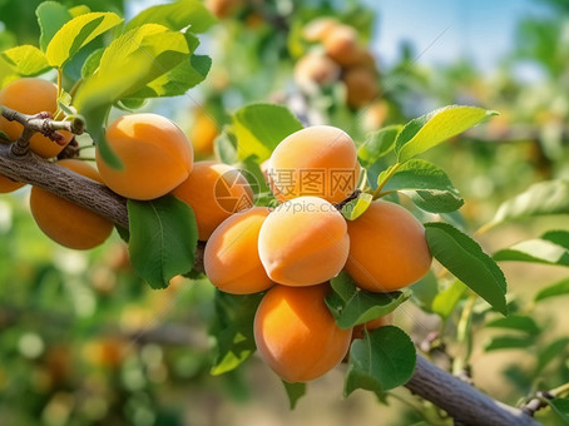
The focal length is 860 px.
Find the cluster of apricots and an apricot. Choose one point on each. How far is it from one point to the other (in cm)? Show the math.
Cluster of apricots: at (241, 226), depth ≈ 40.9 cm
Apricot: at (298, 333), depth ≈ 39.5 cm
Offset across the image ≈ 5.6 cm
Depth offset = 40.9 - 39.5 = 1.4 cm
Distance = sqrt(offset across the image^2 + depth offset^2) = sqrt(5.6^2 + 1.4^2) = 5.8 cm
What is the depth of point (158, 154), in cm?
40.2
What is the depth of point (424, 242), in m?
0.408
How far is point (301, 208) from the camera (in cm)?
39.5
